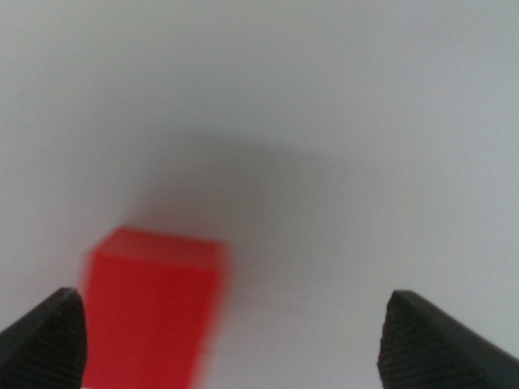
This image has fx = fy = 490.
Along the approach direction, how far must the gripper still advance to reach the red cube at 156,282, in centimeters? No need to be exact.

approximately 5 cm

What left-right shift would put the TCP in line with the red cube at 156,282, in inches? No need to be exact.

left by 1 in

